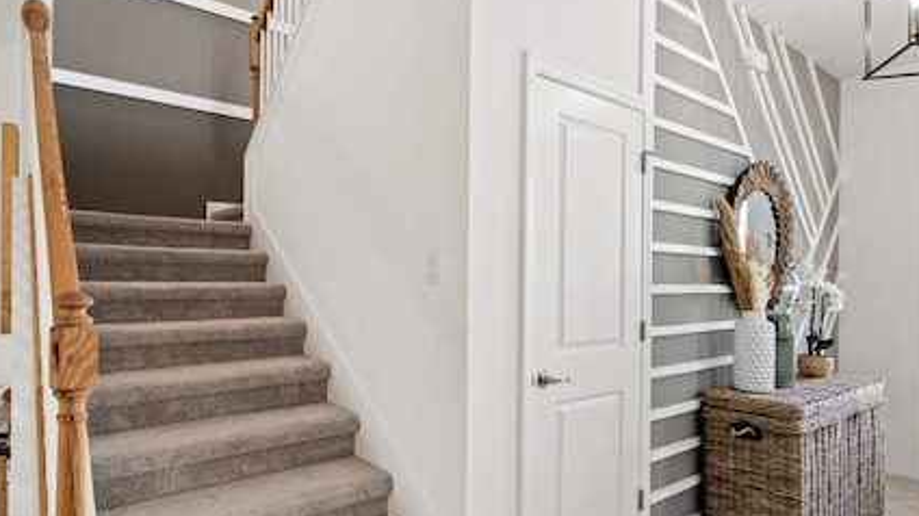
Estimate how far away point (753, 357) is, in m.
2.787
